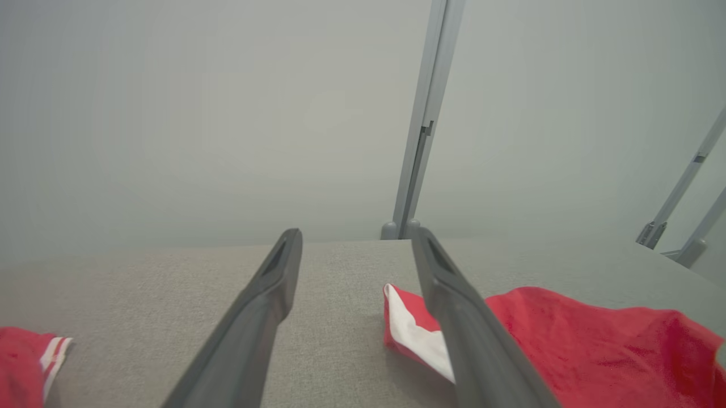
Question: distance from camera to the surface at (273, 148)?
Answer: 585 mm

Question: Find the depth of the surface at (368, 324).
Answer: 275 mm

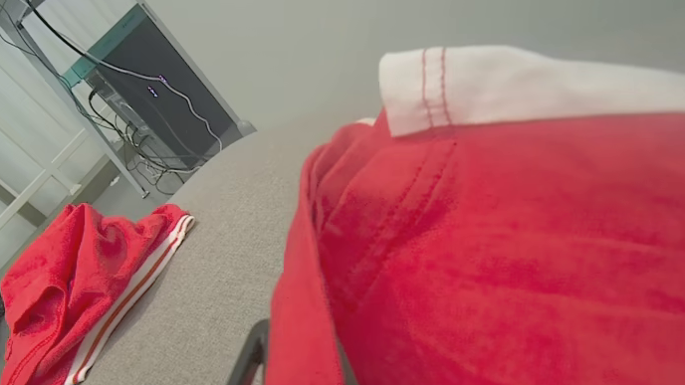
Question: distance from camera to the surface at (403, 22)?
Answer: 682 mm

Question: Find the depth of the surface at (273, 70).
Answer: 863 mm

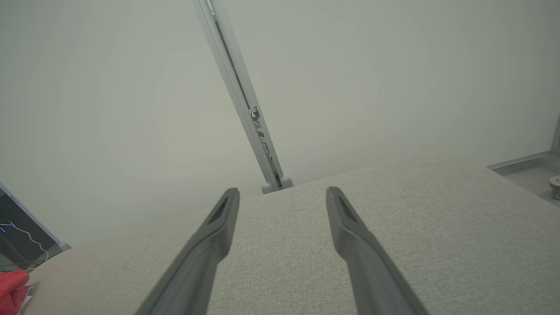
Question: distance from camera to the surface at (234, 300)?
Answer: 257 mm

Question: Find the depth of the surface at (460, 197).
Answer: 297 mm

